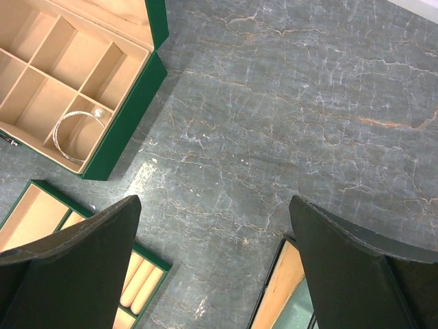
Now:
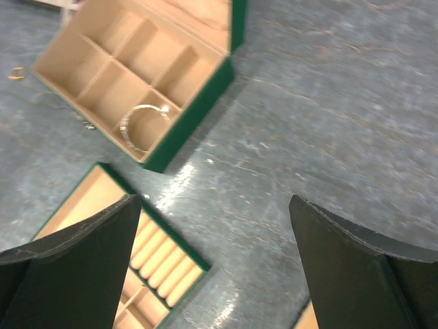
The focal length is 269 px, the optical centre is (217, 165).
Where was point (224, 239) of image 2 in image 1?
[181, 236]
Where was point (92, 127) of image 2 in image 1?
[17, 143]
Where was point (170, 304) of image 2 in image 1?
[135, 312]
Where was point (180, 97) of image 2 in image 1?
[112, 99]
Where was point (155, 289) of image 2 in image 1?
hidden
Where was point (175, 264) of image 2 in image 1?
[134, 270]
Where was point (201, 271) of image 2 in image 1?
[162, 271]
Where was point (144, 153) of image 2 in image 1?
[82, 162]
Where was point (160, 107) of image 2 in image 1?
[92, 112]
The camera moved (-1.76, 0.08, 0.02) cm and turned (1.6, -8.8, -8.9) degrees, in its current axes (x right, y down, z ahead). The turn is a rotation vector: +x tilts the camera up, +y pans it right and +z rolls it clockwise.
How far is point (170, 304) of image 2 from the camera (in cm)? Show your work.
Same point in image 1: (135, 312)
Lens distortion: small
With the camera's turn undone = (135, 312) rotated by (-1.6, 8.8, 8.9) degrees = (156, 305)
Shift in x = 156 - 170 = -14 px
Pixels from centre = 156 - 217 = -61 px
Depth = (focal length · move right - pixels from centre · move ahead) / shift = (269 · (-1.76) - (-61) · 0.02) / (-14) = (-473.44 - (-1.22)) / (-14) = -472.22 / (-14) = 33.7 cm
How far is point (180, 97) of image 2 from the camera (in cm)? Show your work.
Same point in image 1: (112, 99)
Lens distortion: small
With the camera's turn undone = (112, 99) rotated by (-1.6, 8.8, 8.9) degrees = (168, 98)
Shift in x = 168 - 180 = -12 px
Pixels from centre = 168 - 217 = -49 px
Depth = (focal length · move right - pixels from centre · move ahead) / shift = (269 · (-1.76) - (-49) · 0.02) / (-12) = (-473.44 - (-0.98)) / (-12) = -472.46 / (-12) = 39.4 cm
